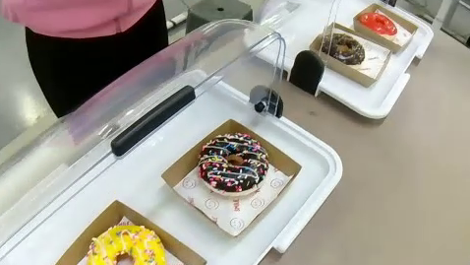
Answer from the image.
**The cardboard box at x=373, y=8: which way does the sprinkled donut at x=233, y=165 have to move to get there, right or left?**
right

**The cardboard box at x=373, y=8 is fixed. To meet it, should the sprinkled donut go farther from the camera or closer to the camera? Reply with one of those two words.**
farther

**I need to know whether the sprinkled donut is too wide for fingers that open to 60 mm. Is it?**
yes

**To drag the cardboard box at x=373, y=8 across to the sprinkled donut, does it go up or down in the image?**
down

